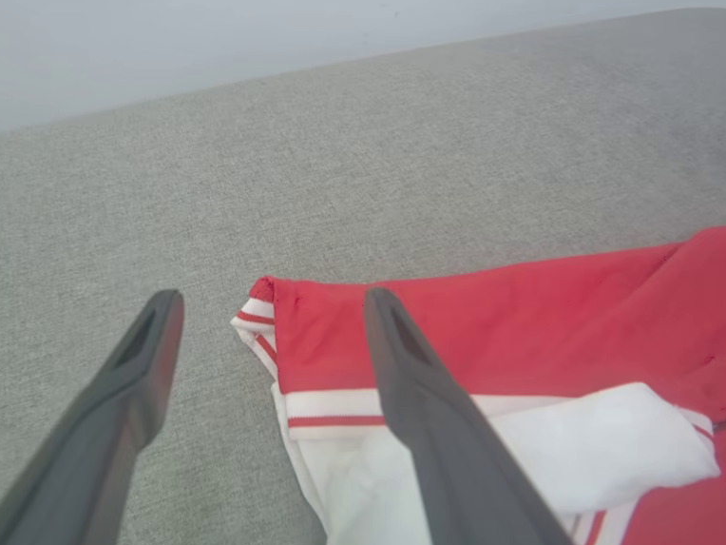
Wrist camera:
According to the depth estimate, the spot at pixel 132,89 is 50.8 centimetres from the camera.
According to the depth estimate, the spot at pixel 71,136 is 33.0 centimetres from the camera.
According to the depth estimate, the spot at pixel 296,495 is 19.0 centimetres from the camera.
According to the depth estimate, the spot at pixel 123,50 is 47.4 centimetres from the camera.
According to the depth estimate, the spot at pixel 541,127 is 36.5 centimetres from the camera.
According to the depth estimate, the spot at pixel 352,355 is 20.1 centimetres from the camera.
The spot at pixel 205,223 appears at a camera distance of 27.4 centimetres.
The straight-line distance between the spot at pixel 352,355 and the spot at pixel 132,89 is 47.5 centimetres.
